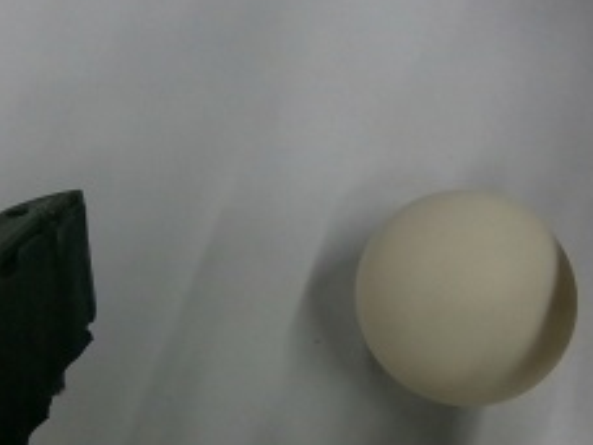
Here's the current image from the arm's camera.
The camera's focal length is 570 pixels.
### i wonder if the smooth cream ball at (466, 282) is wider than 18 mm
yes

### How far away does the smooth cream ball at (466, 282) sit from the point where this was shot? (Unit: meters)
approximately 0.091 m

